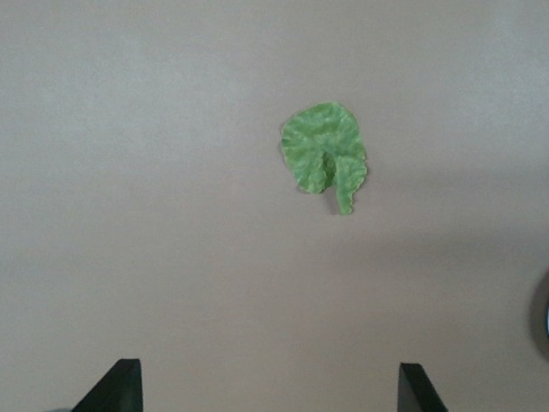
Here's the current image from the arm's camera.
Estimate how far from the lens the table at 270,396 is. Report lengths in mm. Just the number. 612
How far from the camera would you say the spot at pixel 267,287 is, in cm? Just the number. 58.9
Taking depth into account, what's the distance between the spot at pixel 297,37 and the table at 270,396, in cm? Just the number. 48.5
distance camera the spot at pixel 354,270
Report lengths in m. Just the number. 0.580
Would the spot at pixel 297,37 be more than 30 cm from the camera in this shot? yes
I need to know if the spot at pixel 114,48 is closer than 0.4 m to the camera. no
